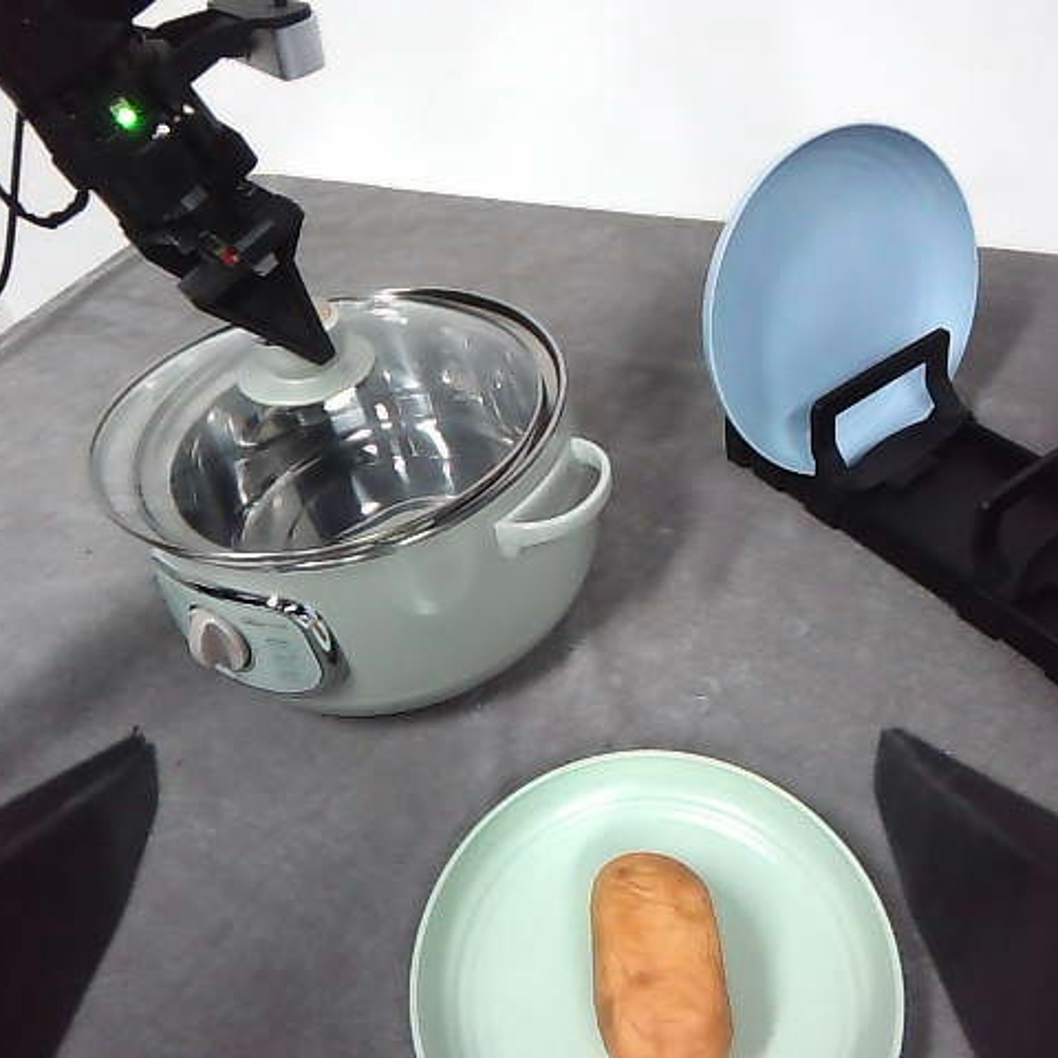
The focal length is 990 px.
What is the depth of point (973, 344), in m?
0.698
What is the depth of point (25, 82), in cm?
39.2
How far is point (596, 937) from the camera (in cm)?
41.5
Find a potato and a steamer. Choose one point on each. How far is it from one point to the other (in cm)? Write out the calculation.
Potato: pixel (657, 959), depth ≈ 39.3 cm
Steamer: pixel (371, 607), depth ≈ 47.3 cm
Difference across the image ≈ 18.1 cm
Depth difference = 47.3 - 39.3 = 8.0 cm
Straight-line distance = √(difference across the image² + depth difference²) = √(18.1² + 8.0²) = 19.8 cm
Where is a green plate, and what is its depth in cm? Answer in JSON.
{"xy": [510, 929], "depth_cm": 45.2}
